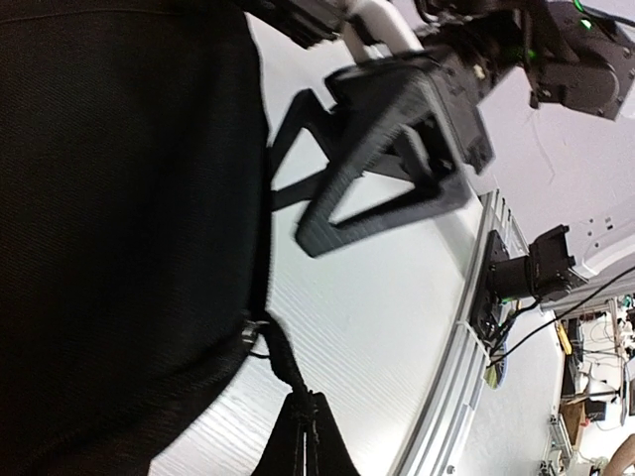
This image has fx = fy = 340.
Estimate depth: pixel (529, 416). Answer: 478 mm
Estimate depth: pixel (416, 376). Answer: 326 mm
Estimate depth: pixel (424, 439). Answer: 294 mm
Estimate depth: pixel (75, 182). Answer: 102 mm
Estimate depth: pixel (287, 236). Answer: 274 mm
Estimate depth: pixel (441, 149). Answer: 133 mm
